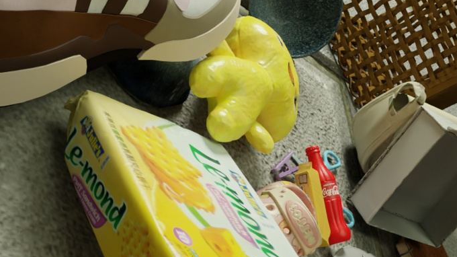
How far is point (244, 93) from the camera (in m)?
0.578
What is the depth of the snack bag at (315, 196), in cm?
71.0
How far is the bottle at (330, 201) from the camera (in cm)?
73.4
